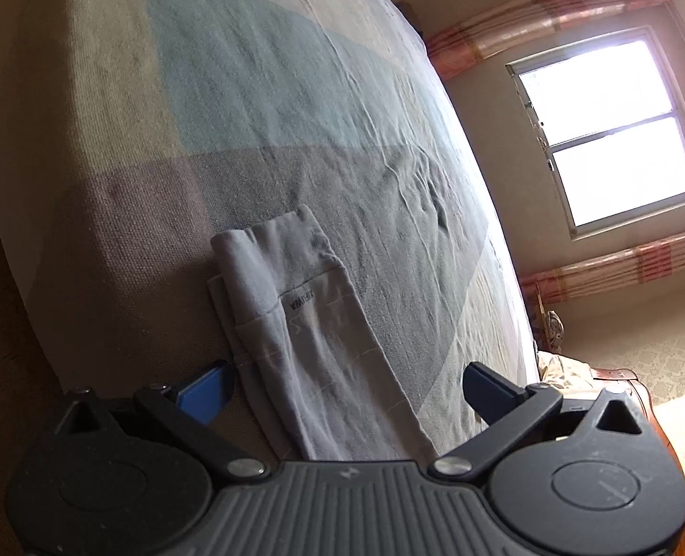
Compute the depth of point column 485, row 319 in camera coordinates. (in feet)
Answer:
2.0
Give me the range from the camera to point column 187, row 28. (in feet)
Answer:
0.6
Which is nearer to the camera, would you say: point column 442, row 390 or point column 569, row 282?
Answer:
point column 442, row 390
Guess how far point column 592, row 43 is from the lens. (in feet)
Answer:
5.5
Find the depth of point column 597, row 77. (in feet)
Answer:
6.0
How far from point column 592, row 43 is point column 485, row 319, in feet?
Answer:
8.7
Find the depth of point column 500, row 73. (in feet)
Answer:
6.7
